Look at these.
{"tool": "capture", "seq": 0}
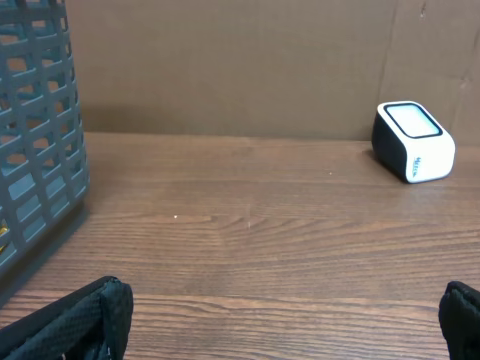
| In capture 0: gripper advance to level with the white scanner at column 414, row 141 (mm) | 375 |
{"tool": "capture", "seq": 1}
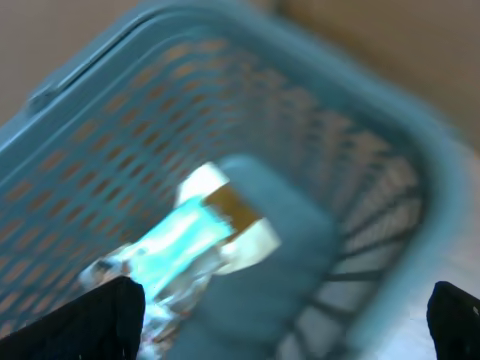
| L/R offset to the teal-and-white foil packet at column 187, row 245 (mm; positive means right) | -116 |
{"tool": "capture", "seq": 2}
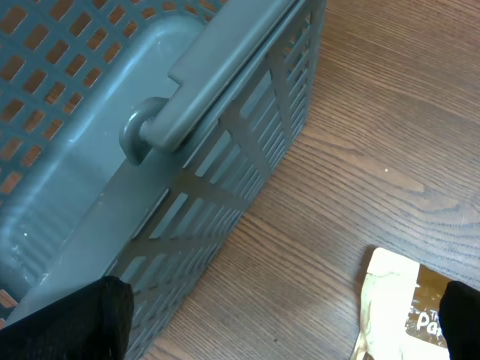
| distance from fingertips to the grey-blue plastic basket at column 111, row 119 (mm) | 370 |
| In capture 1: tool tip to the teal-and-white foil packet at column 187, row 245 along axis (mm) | 249 |
